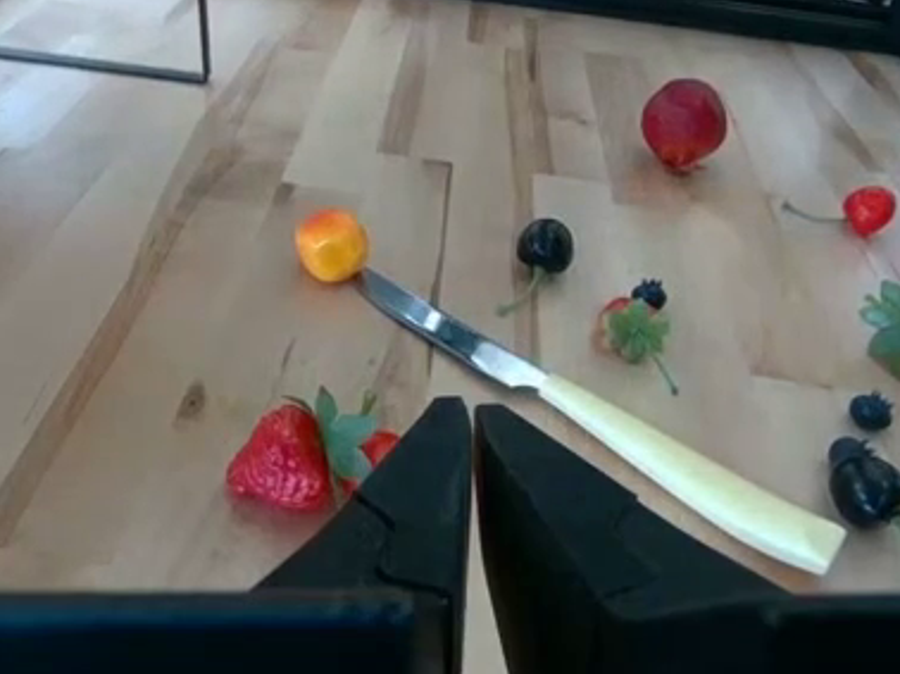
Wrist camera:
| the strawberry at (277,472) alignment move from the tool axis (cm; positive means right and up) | (-4.8, -7.4) |
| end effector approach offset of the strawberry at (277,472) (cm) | 10.6 |
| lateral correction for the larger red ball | right |
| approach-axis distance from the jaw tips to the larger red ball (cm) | 34.0 |
